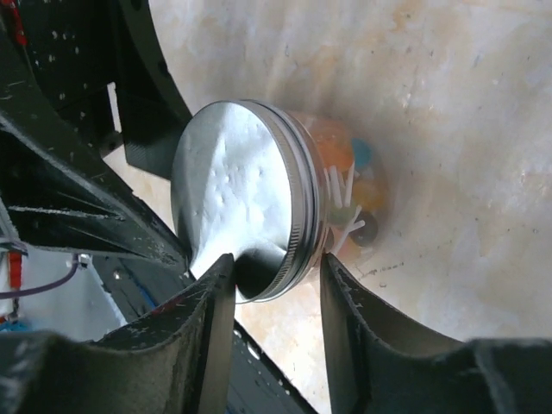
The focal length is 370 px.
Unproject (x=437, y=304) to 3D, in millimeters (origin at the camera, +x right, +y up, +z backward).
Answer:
(70, -42, -158)

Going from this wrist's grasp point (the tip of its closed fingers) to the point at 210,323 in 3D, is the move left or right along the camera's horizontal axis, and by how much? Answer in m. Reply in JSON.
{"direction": "left", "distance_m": 0.017}

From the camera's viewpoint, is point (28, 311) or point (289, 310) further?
point (28, 311)

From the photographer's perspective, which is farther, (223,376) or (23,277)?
(23,277)

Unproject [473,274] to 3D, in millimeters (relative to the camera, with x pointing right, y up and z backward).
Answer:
(80, -27, -147)

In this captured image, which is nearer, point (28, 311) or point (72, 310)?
point (72, 310)

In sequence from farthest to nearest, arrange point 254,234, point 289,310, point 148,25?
point 289,310
point 148,25
point 254,234

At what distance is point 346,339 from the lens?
8.1cm

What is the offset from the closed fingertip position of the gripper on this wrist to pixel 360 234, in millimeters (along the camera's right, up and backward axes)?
(40, 8, -34)

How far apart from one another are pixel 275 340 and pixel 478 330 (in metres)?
0.127

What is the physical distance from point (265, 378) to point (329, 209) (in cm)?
15.5

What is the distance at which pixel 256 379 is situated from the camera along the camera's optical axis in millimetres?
250

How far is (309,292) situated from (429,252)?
0.077 m

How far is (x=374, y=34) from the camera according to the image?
17.2 cm

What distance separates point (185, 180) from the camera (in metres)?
0.168

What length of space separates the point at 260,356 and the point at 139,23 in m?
0.207

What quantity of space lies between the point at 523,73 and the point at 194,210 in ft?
0.453

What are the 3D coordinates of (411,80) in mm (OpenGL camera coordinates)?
(59, 55, -161)

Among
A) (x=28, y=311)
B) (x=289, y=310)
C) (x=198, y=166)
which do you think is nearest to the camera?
(x=198, y=166)

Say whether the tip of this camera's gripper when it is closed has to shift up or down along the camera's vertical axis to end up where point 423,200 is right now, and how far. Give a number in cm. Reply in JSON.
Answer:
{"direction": "up", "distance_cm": 2.4}

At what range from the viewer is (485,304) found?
0.144 m

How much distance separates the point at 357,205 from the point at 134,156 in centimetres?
13.9

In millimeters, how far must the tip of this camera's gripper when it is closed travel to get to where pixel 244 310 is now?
122

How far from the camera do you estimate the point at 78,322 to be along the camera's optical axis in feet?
1.666

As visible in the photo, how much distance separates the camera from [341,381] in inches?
3.53

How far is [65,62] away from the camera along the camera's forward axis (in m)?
0.169

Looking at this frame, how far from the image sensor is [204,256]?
0.162m
